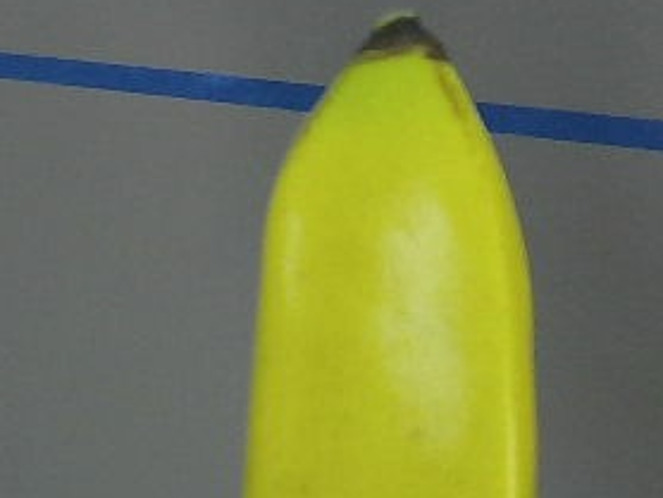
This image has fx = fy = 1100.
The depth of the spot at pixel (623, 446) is 38.2 cm.
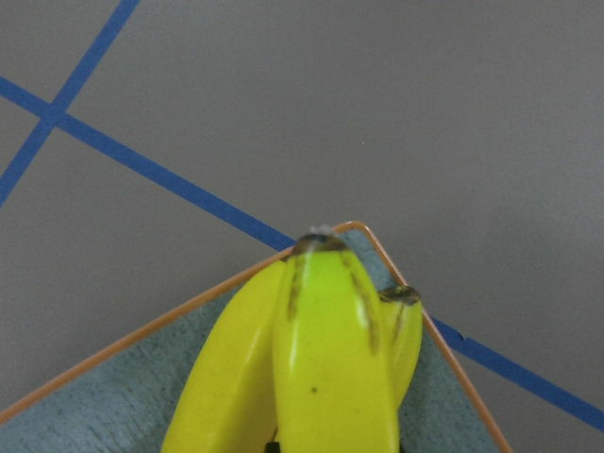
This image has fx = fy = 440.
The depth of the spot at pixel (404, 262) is 25.1 cm.
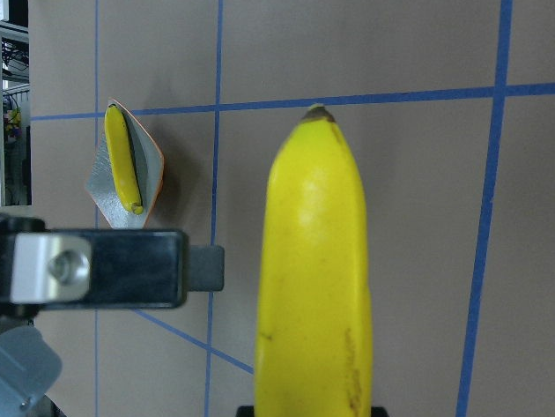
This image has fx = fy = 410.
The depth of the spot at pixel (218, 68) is 63.3 cm.
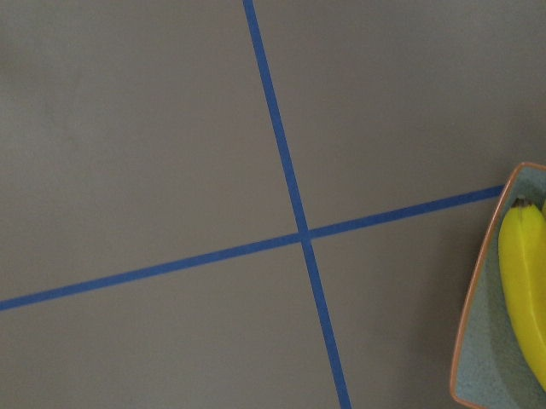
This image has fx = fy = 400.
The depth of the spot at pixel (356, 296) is 38.9 cm.
